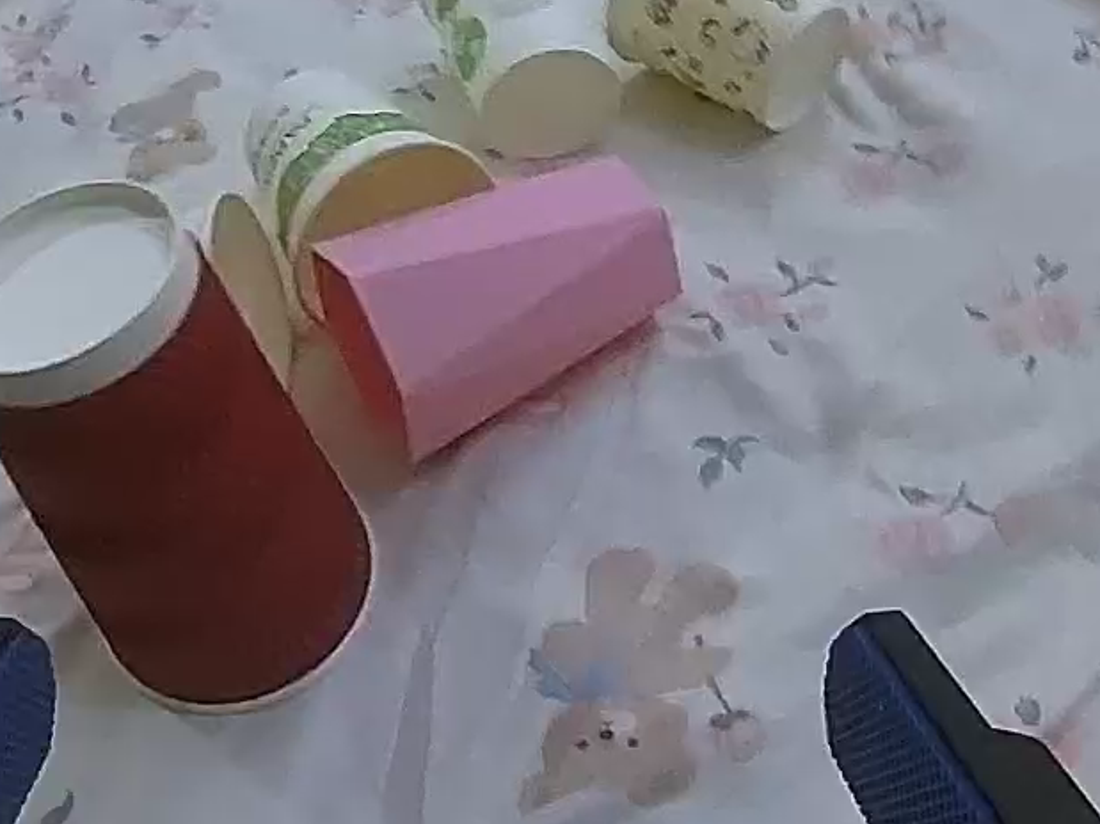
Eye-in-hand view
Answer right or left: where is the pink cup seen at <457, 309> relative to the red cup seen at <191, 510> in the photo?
Right.

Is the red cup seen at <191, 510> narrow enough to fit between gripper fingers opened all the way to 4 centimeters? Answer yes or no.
No.

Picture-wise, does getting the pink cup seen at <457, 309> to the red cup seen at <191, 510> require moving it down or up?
Down.

